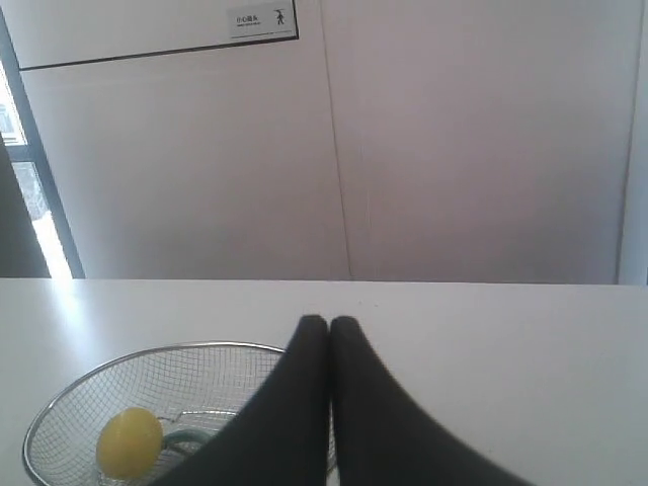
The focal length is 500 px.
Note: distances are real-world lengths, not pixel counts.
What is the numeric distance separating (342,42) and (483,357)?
656 millimetres

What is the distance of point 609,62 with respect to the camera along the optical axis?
2.959ft

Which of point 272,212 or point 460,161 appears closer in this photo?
point 460,161

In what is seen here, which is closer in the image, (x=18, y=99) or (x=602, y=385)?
(x=602, y=385)

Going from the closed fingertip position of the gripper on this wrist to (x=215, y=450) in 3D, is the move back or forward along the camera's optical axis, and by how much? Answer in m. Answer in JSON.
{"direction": "back", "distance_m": 0.053}

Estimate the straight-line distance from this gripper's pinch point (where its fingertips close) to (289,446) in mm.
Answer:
54

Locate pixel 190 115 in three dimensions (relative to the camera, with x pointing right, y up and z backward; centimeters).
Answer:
(-28.4, 22.9, -107.6)

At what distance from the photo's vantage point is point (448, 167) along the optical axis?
103.5cm

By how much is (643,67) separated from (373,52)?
1.588ft

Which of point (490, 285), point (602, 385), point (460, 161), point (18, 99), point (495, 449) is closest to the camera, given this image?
point (495, 449)

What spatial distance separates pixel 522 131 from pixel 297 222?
20.03 inches

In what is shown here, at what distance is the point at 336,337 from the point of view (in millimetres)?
102

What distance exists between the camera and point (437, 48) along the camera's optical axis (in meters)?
0.95

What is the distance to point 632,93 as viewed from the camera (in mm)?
912

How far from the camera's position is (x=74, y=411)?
510 mm

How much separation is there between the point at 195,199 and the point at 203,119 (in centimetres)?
19.0

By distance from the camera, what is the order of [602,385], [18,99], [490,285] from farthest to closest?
[18,99] → [490,285] → [602,385]

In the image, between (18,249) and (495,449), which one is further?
(18,249)

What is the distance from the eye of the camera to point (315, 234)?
1145 mm

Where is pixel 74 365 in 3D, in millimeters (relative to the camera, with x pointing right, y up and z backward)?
(-329, -189, -666)

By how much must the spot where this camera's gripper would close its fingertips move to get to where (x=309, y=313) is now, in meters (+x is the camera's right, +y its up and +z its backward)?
(-0.021, -0.097, -0.596)

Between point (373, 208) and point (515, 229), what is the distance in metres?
0.30

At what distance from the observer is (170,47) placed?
1.02m

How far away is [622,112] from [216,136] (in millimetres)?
799

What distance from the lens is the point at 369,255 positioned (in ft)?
3.75

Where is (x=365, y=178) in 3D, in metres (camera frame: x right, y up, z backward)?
(0.090, 0.094, -1.074)

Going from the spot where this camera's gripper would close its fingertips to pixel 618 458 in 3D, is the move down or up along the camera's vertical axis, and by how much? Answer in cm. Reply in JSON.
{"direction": "down", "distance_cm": 17.0}
